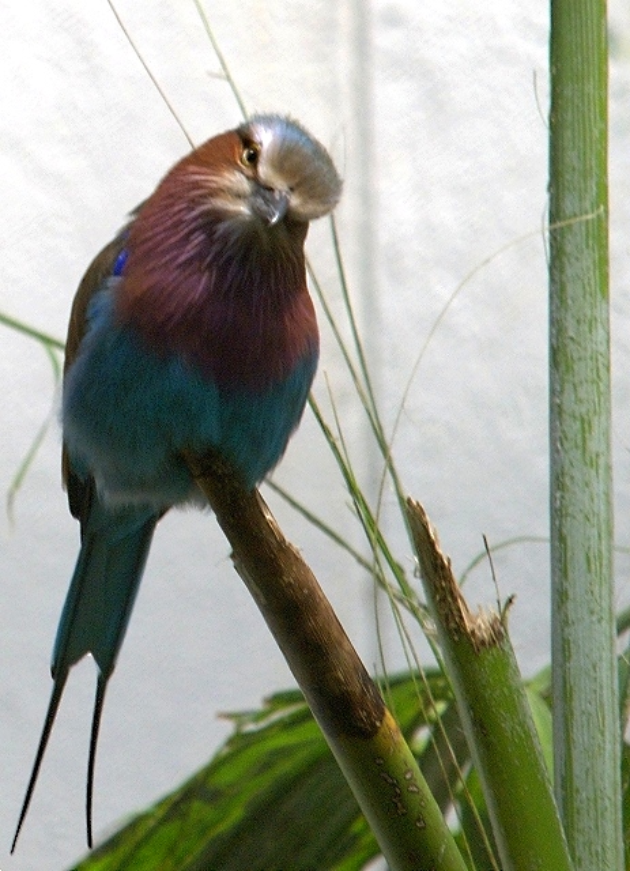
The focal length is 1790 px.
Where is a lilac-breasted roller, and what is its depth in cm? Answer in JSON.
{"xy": [181, 365], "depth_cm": 74.4}
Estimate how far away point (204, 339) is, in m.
0.74
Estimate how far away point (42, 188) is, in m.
1.11
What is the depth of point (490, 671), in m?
0.55
